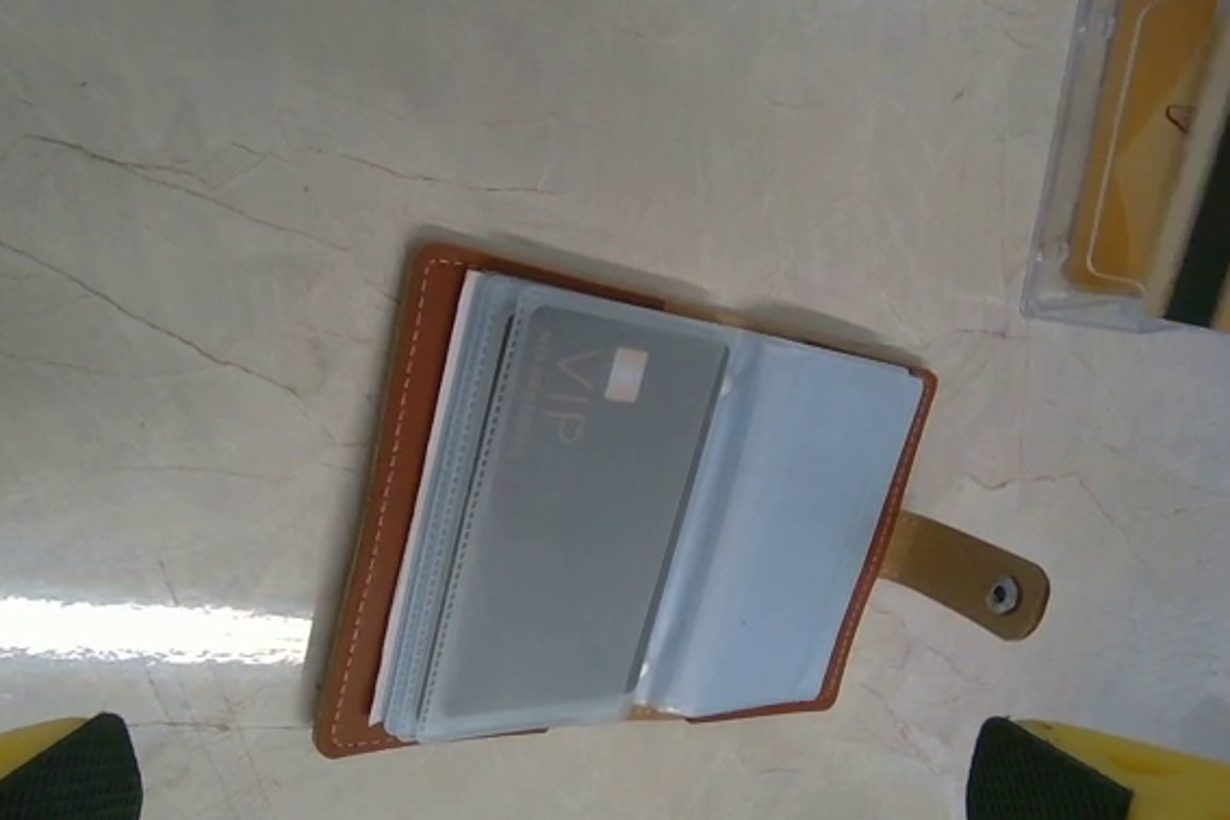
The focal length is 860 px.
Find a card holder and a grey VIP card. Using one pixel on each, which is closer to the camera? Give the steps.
Card holder: pixel (747, 560), depth ≈ 21.1 cm
Grey VIP card: pixel (604, 402), depth ≈ 17.4 cm
Depths: 17.4 < 21.1
Closer to the camera: grey VIP card
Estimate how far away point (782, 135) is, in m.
0.19
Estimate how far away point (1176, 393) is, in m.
0.32
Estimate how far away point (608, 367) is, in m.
0.17
